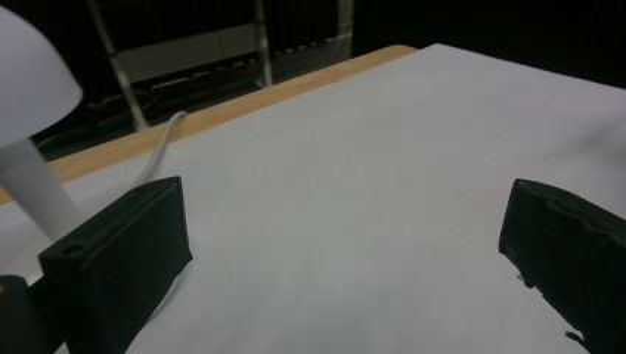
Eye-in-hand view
Operator: Find the real distance, not the image one, between the surface at (374, 121) and the stem seen at (34, 189). Give it in inches. Just the number.
Robot: 13.7
Operator: which is nearer, the surface at (374, 121) or the stem seen at (34, 189)
Robot: stem seen at (34, 189)
Operator: Estimate how far from the lens the surface at (256, 83) is. Give it in inches. Just the number.
Robot: 76.0
